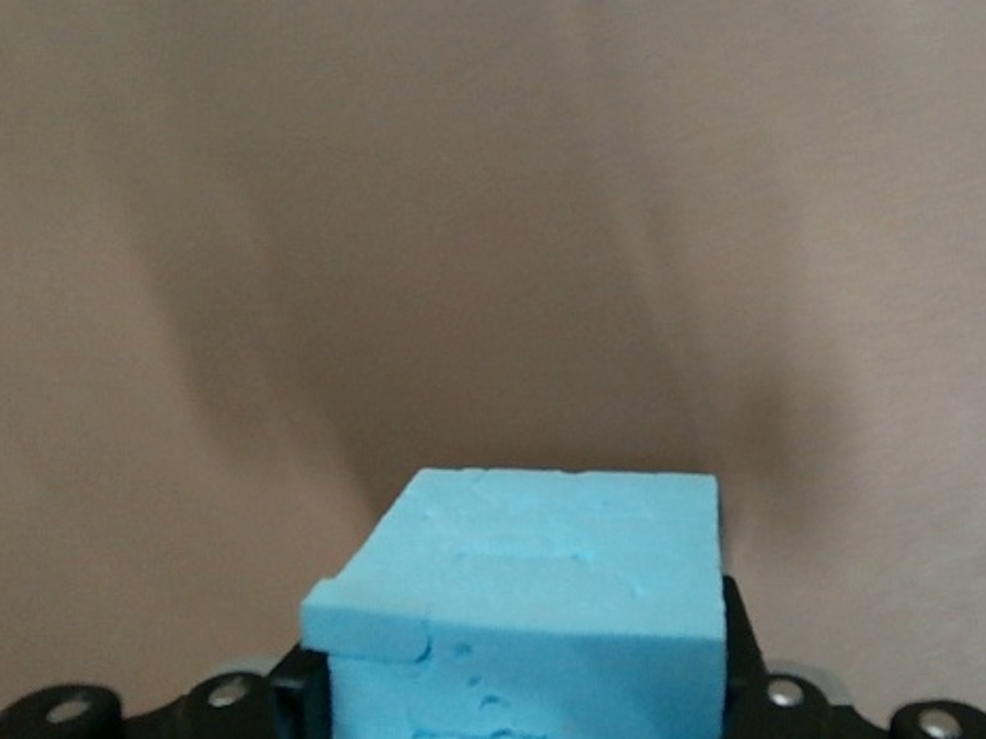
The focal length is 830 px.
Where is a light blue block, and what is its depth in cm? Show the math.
Pixel: (521, 627)
Edge pixels: (315, 649), (723, 649)
Apparent size = 723 − 315 = 408 px
Physical size ≈ 5.8 cm
Depth = focal length × physical size ÷ apparent size = 830 × 5.8 ÷ 408 = 11.8 cm
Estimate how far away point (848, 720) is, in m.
0.109
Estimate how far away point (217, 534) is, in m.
0.200
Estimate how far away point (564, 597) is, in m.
0.118
